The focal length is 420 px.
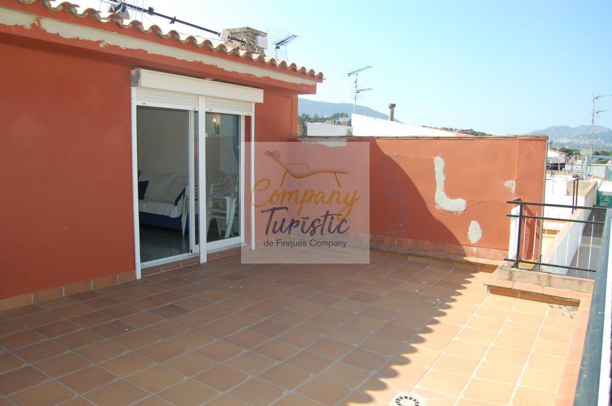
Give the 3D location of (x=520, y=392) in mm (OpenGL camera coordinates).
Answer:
(1599, -1412, -3104)

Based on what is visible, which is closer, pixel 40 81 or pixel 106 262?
pixel 40 81

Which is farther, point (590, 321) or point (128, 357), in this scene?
point (128, 357)

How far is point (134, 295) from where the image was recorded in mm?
4992

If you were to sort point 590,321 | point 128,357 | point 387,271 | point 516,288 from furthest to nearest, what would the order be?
point 387,271 → point 516,288 → point 128,357 → point 590,321

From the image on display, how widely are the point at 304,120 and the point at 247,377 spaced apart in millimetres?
27259

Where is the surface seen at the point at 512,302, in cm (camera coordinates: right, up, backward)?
(248, -120, -500)

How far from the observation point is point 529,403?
116 inches

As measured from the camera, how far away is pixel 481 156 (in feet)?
20.7

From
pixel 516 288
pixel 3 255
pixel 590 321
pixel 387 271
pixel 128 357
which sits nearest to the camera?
pixel 590 321

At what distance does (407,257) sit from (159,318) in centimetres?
414

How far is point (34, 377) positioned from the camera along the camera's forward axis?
3158 mm

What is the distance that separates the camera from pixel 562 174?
88.0ft

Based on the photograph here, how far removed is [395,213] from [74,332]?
5.05 metres

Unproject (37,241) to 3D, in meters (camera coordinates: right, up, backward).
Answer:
(-2.93, -0.42, -4.53)

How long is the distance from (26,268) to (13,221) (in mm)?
529

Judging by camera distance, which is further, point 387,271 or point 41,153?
point 387,271

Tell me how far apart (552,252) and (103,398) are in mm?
6522

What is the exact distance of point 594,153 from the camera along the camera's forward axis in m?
56.4

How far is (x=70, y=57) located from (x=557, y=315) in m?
6.12

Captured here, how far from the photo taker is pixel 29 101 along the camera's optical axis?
4344mm

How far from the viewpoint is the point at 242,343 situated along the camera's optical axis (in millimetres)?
3824

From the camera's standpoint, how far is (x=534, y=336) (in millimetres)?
4074
